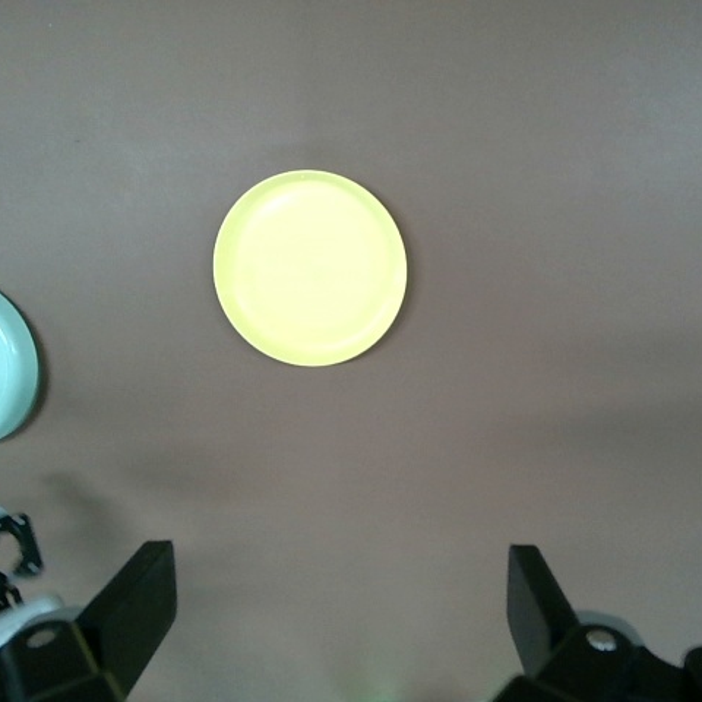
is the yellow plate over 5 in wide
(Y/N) Y
